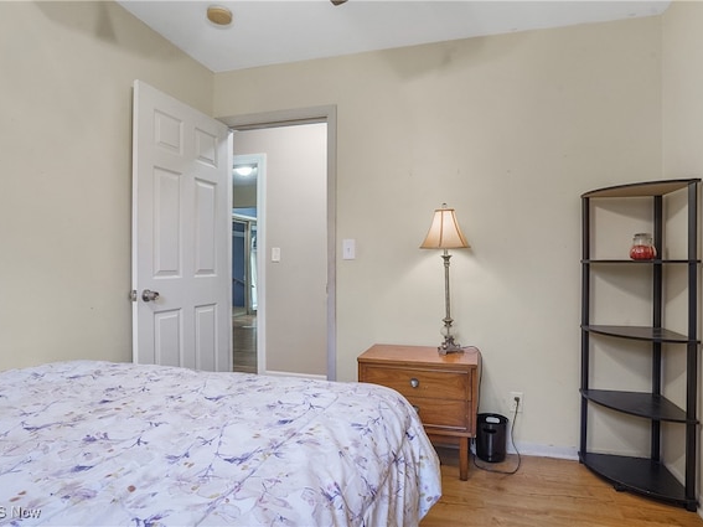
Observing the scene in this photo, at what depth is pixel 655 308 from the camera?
2011 millimetres

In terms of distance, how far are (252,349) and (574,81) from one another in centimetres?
442

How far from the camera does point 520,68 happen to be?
224cm

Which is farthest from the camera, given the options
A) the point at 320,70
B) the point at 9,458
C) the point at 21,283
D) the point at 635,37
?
the point at 320,70

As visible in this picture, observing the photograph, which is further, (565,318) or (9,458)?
(565,318)

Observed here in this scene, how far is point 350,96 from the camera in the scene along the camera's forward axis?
99.7 inches

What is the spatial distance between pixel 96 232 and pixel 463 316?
2.00 meters

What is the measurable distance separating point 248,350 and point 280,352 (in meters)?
1.47

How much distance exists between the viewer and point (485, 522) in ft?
5.35

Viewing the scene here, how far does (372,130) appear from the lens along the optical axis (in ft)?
8.16

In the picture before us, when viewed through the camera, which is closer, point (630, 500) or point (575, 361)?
point (630, 500)

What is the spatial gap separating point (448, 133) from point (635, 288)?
4.46 feet

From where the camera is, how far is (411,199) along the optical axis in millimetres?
2416

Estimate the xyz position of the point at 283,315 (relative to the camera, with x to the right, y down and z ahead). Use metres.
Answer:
(-0.63, 0.49, 3.72)

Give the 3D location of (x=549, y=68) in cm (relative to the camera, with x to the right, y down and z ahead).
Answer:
(114, -111, 220)

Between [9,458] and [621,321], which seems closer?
[9,458]

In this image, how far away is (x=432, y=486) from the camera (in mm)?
1188

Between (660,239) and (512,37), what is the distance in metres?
1.40

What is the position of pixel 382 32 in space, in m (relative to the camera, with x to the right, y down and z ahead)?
(0.19, -1.35, 2.30)

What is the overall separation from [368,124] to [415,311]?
47.9 inches

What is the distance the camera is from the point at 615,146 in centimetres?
211

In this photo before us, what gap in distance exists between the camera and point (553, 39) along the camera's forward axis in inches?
86.4

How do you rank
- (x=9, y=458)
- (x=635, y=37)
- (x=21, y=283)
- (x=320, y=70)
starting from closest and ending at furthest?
(x=9, y=458) < (x=21, y=283) < (x=635, y=37) < (x=320, y=70)
